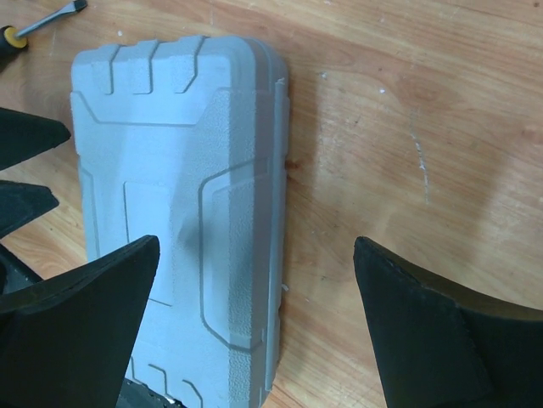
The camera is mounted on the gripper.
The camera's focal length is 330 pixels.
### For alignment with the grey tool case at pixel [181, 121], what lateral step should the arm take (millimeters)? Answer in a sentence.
The side-to-side move that centers the gripper on the grey tool case at pixel [181, 121] is 33 millimeters left.

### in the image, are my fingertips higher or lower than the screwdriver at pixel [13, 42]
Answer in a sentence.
The fingertips are lower in the image.

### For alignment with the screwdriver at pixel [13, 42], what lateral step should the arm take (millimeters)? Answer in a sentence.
The side-to-side move that centers the gripper on the screwdriver at pixel [13, 42] is 187 millimeters left.

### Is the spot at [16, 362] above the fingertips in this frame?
No.

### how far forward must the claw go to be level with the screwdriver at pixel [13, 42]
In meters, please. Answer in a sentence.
The forward offset of the screwdriver at pixel [13, 42] from the gripper's fingertips along the approach axis is 0.171 meters.

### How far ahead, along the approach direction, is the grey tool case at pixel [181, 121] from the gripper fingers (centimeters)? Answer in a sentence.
The fingertips would draw even with the grey tool case at pixel [181, 121] after a forward move of 4.2 centimeters.

